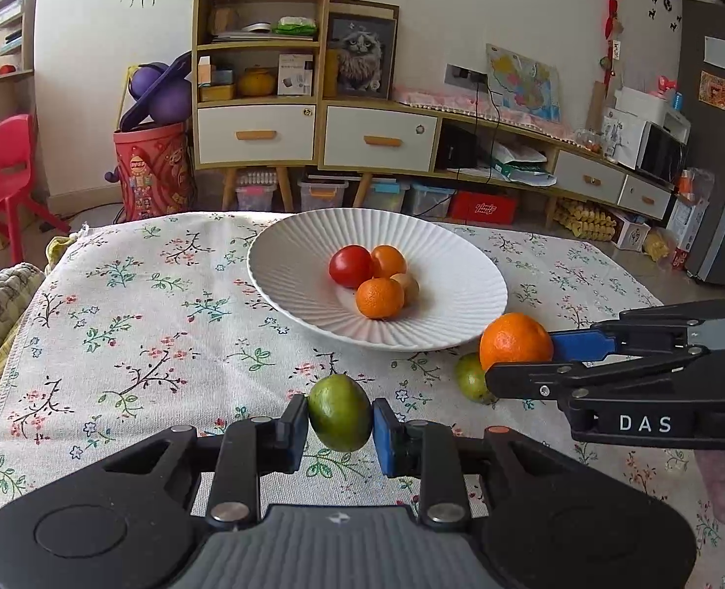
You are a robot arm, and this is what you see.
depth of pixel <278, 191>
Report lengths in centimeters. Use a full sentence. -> From the viewpoint of this photo, pixel <278, 191> is 120 cm away.
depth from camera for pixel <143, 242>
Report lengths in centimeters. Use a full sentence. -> Pixel <143, 242> has a depth from the camera of 32 cm.
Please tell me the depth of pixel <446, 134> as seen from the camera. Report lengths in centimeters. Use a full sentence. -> The z-distance from the camera to pixel <446, 134> is 116 cm.
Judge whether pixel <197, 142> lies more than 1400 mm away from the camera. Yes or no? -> no
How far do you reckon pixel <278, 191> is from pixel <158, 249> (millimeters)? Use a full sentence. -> The distance of pixel <278, 191> from pixel <158, 249> is about 927 mm.
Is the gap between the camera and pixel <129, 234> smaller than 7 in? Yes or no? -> no
